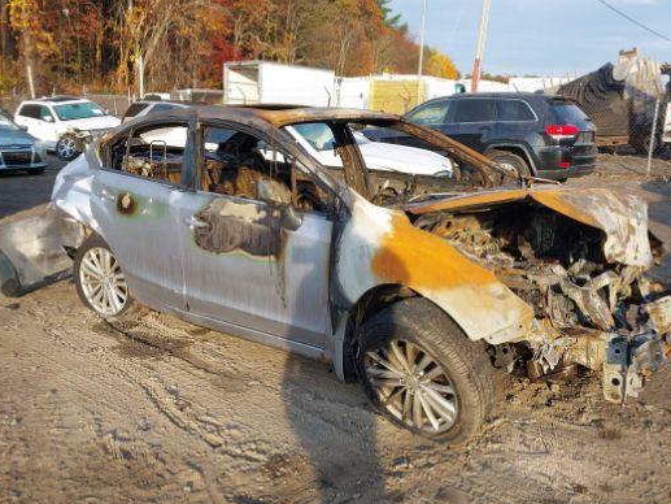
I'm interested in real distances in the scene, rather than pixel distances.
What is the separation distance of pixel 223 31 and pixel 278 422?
43175 millimetres

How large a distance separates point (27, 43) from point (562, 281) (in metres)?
34.4

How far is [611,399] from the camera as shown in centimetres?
327

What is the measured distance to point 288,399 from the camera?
4055 millimetres

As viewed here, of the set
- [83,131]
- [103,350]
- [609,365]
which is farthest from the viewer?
[83,131]

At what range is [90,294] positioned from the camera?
540cm

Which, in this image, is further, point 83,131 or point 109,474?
point 83,131

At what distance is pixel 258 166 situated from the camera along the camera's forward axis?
5323mm

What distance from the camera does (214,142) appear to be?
15.3ft

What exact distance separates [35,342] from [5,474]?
73.2 inches

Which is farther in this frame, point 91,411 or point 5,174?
point 5,174

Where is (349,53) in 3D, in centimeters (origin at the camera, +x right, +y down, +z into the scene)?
(124, -1715, 5674)

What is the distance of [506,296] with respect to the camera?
3286 millimetres

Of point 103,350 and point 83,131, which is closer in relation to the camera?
point 103,350

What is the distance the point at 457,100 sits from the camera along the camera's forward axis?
11.9 meters

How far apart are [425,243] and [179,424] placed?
68.7 inches

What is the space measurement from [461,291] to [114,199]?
2899 millimetres

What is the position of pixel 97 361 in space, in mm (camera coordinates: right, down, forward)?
(-1669, 771, 4621)

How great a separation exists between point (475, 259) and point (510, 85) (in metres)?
29.1

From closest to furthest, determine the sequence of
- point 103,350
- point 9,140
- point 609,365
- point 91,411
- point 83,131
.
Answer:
point 609,365 → point 91,411 → point 103,350 → point 9,140 → point 83,131

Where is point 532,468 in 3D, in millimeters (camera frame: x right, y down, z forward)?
(1007, 1102, 3355)

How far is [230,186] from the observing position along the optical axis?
5060mm

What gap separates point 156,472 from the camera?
10.9ft
